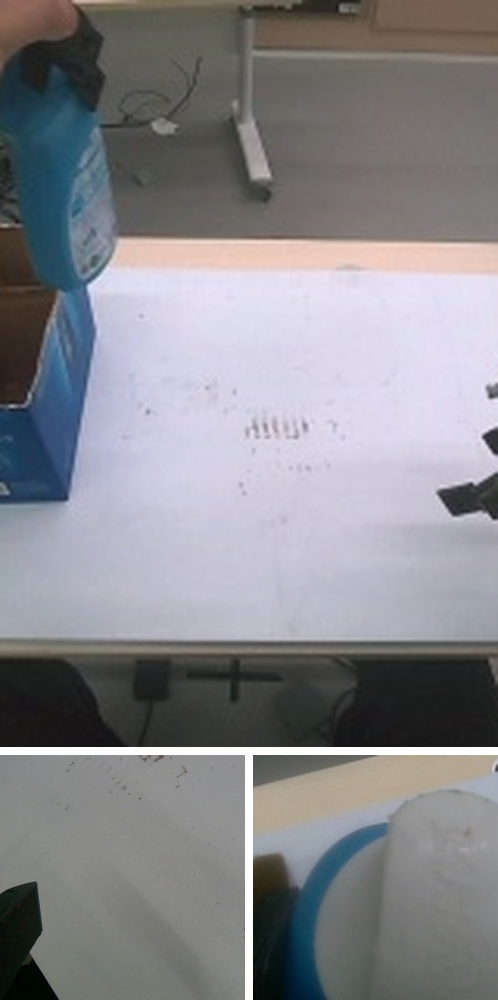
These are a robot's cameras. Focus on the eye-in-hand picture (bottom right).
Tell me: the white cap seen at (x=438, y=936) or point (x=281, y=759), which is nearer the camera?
white cap seen at (x=438, y=936)

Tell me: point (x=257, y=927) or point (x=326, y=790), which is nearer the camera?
point (x=257, y=927)

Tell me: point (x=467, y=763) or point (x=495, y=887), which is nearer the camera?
point (x=495, y=887)

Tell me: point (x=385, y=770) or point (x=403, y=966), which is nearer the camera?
point (x=403, y=966)

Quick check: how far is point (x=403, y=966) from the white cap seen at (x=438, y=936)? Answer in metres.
0.007

